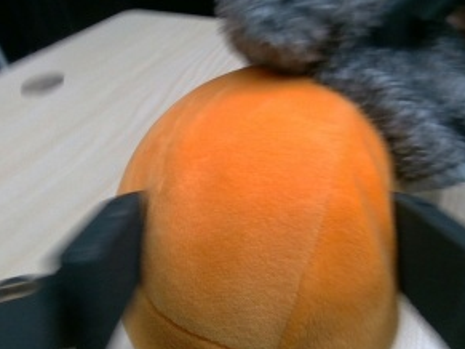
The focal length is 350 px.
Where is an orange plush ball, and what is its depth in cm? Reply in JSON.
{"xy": [258, 231], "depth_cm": 7.3}
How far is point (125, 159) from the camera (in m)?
0.29
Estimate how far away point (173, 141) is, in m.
0.09
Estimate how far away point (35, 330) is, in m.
0.05
